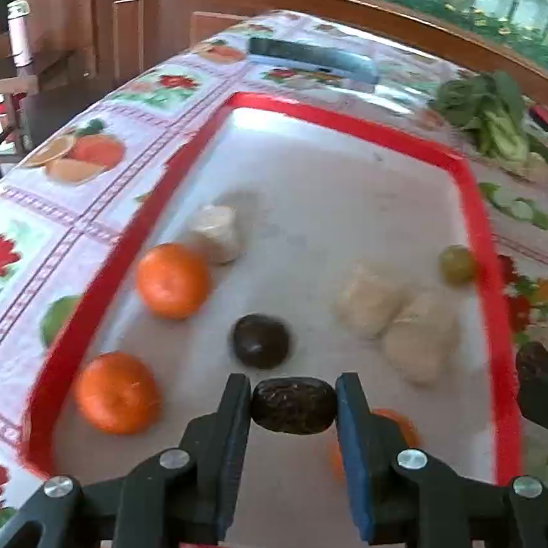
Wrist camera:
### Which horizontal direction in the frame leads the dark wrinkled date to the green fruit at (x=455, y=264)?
right

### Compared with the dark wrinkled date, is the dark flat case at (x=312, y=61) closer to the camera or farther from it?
farther

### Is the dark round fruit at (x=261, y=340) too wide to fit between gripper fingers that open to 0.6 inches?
yep

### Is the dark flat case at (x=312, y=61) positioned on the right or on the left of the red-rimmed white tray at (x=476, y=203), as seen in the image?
left

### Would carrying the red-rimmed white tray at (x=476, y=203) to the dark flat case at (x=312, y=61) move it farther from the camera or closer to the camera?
farther

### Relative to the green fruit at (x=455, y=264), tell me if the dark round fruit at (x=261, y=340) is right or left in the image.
left

